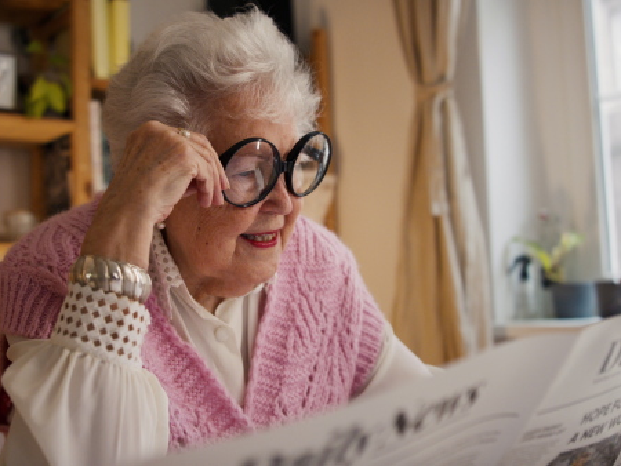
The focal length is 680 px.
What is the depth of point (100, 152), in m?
2.410
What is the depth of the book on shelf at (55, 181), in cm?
243.0
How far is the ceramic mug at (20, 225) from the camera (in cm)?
227.7
